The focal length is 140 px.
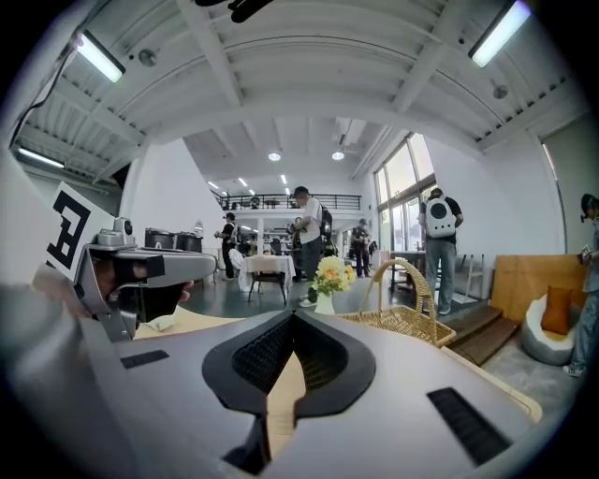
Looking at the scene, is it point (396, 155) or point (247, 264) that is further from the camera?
point (396, 155)

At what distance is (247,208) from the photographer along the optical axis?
6.69 meters

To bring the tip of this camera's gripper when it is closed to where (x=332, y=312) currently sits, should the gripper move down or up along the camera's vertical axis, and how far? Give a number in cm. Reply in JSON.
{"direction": "down", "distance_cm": 23.6}

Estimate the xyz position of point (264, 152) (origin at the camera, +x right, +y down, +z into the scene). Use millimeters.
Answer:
(-1531, -4135, 5894)

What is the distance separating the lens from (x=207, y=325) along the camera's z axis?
1.726ft

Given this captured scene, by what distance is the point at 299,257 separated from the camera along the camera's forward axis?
2.92 meters

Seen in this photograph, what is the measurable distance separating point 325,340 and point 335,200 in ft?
22.40

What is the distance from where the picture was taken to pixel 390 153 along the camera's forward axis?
4163 millimetres

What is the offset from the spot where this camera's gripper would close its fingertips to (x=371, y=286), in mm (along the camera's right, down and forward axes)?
(165, 46, 169)

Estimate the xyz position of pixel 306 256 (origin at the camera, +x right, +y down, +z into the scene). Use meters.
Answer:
(0.123, 0.217, 1.867)

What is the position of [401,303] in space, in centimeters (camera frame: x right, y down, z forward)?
(158.4, 96.4, 177.3)

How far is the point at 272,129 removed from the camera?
4.79m

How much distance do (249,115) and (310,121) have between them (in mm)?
4133

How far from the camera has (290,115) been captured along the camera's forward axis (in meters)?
1.31

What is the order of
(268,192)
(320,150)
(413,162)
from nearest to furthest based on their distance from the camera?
(413,162) < (320,150) < (268,192)

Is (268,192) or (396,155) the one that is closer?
(396,155)

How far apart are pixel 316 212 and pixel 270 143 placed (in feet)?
18.34

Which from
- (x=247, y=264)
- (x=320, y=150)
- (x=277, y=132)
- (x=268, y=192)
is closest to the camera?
(x=247, y=264)

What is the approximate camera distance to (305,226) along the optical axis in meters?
1.84

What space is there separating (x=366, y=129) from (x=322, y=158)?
248.9 centimetres

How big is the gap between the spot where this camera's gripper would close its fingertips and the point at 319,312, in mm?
495

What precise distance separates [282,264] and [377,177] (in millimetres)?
5886

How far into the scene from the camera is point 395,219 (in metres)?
4.36

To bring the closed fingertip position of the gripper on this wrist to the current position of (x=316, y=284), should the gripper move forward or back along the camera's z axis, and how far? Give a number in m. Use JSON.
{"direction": "forward", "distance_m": 0.386}

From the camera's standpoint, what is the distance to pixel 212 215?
413.5cm

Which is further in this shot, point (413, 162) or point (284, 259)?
point (413, 162)

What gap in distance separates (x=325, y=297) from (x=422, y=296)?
41.9 centimetres
